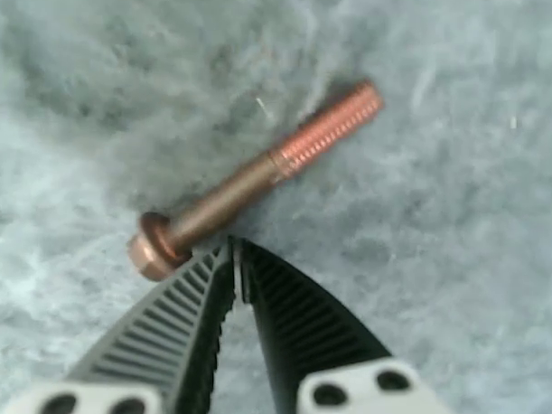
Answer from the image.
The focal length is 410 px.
Let me know the depth of the grey carpet at (457, 258). (in meters) Digits only.
0.119
depth of the copper bolt at (263, 174)
(in meters) Digits only.
0.102
What depth would a depth sensor at the camera report for pixel (92, 202), in meters? Digits only.
0.108
